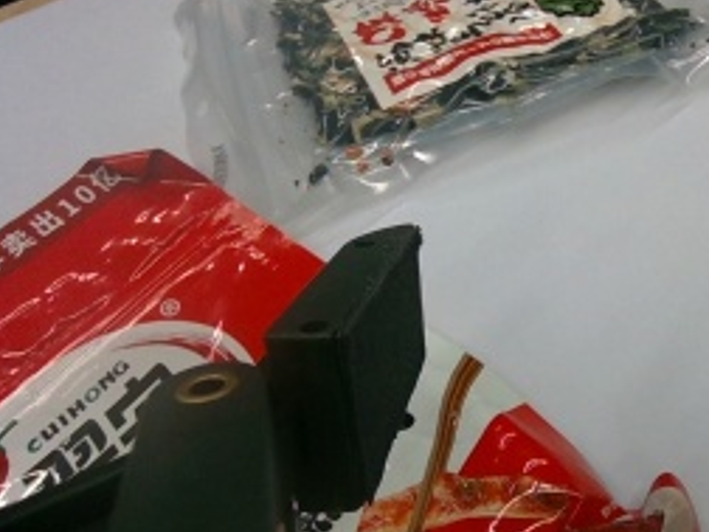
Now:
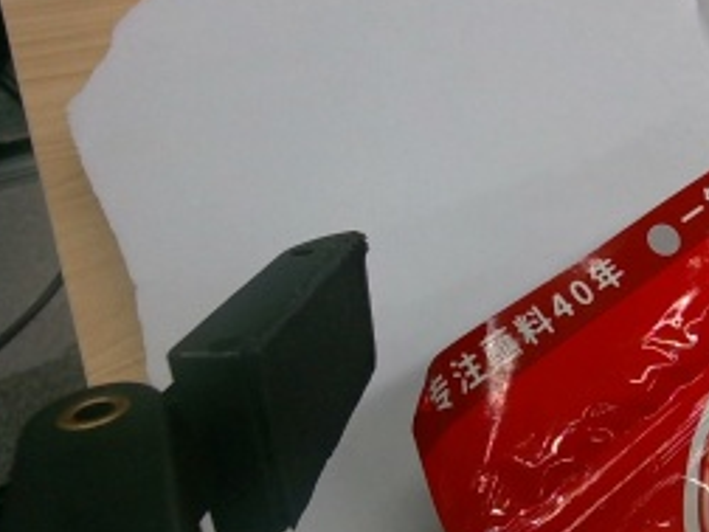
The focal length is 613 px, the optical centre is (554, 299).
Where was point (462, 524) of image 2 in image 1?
out of view
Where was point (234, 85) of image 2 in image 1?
out of view
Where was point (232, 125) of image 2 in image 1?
out of view
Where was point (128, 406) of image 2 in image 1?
on the gripper
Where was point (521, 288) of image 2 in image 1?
out of view
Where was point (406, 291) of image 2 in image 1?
out of view
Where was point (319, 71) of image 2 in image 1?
out of view
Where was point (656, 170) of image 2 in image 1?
hidden
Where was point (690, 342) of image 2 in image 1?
out of view
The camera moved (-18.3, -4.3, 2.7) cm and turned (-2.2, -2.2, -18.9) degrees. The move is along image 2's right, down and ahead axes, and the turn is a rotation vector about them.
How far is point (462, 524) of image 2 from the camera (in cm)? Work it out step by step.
In image 1: out of view, so can't triangulate
Depth by eye: about 11.3 cm
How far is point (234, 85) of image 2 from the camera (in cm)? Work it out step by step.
In image 1: out of view, so can't triangulate
Depth by eye: about 20.3 cm
